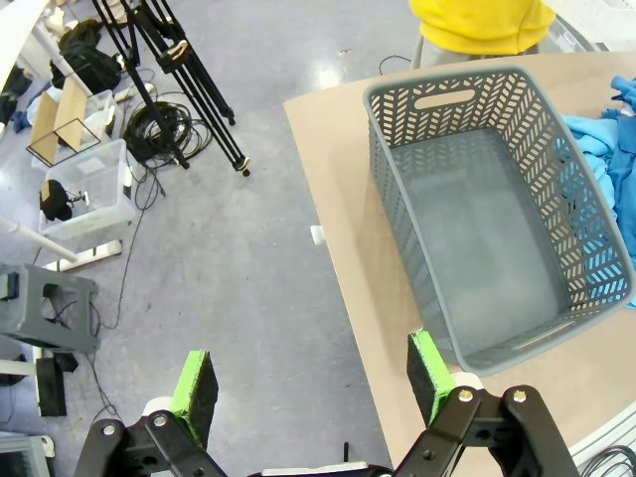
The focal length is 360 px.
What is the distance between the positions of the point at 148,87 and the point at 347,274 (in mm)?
1874

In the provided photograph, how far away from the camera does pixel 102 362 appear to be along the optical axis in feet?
4.25

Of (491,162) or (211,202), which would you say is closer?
(491,162)

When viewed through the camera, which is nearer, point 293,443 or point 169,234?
point 293,443

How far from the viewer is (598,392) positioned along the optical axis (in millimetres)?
337

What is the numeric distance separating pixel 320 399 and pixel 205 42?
6.473ft

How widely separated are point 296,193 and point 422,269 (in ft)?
3.79

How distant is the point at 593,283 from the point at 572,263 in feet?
0.14

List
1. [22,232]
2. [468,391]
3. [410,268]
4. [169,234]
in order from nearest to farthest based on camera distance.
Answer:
[468,391] → [410,268] → [22,232] → [169,234]

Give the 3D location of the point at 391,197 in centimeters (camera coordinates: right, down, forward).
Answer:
(7.9, -4.7, 37.9)

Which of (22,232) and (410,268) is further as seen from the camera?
(22,232)

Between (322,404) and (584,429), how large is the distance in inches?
38.27

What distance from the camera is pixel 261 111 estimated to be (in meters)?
1.60

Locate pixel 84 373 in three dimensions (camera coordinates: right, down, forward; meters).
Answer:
(-1.033, 0.586, 1.282)

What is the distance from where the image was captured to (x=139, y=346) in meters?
1.30

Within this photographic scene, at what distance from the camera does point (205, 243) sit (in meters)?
1.41

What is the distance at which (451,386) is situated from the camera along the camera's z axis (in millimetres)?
98

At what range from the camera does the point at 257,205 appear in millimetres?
1443

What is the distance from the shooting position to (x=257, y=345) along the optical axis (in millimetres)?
1266

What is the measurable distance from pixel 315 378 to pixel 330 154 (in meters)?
0.95

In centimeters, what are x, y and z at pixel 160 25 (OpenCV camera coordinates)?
(-48.7, -66.7, 89.6)

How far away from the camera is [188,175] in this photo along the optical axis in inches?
60.31

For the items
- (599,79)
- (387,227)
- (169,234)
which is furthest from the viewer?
(169,234)
